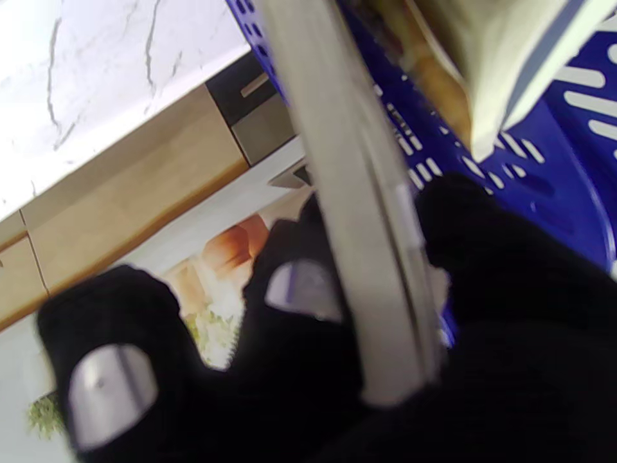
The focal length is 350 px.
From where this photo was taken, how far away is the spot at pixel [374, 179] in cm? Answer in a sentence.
That's 7.2 centimeters.

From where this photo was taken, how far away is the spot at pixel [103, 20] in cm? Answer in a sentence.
That's 22.5 centimeters.

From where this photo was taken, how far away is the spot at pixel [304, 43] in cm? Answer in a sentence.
That's 7.1 centimeters.

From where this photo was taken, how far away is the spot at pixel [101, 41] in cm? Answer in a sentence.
That's 23.6 centimeters.

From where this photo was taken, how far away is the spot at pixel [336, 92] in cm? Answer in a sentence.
That's 7.2 centimeters.

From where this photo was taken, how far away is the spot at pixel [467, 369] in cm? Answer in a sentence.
That's 5.6 centimeters.

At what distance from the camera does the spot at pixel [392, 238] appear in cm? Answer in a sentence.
The camera is 7.1 centimeters from the spot at pixel [392, 238].

